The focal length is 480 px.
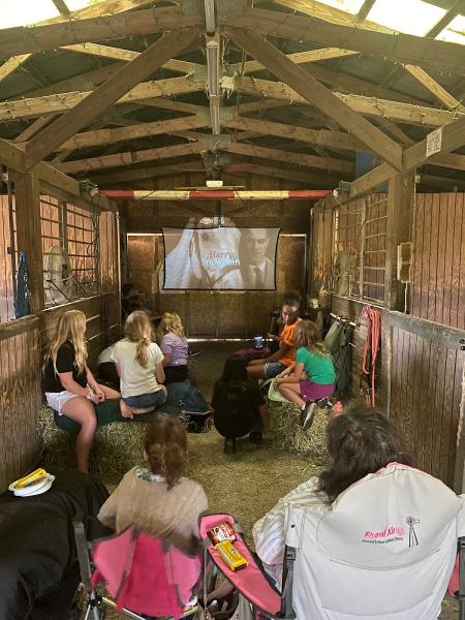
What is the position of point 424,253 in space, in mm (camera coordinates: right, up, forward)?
(2222, 653, 5543)

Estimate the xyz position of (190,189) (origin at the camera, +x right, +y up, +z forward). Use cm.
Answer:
(-59, 170, 675)

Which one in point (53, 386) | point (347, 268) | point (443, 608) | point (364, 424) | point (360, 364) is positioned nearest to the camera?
point (364, 424)

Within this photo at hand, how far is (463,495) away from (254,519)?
5.51ft

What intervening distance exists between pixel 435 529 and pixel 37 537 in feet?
4.22

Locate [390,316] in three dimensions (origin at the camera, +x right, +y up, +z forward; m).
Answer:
(1.21, -0.05, 3.68)

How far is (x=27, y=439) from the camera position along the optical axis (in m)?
3.32

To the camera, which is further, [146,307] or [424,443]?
[146,307]

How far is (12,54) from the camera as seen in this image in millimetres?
2664

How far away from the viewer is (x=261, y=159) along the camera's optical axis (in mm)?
7957

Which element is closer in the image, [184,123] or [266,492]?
[266,492]

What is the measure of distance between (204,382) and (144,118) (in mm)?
3475

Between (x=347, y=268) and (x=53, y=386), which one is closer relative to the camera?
(x=53, y=386)

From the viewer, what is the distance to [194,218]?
8289 mm

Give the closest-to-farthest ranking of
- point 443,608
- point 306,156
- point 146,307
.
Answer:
point 443,608 < point 306,156 < point 146,307

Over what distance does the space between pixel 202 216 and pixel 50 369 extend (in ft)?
18.0

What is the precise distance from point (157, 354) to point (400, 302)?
1936 mm

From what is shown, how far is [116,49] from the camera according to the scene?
3.76m

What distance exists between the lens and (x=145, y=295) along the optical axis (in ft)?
27.8

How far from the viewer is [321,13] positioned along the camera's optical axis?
2.99 metres

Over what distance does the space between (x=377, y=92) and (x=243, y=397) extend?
10.1 feet

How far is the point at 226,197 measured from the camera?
6.74 meters

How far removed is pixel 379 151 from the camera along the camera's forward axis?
3607 mm
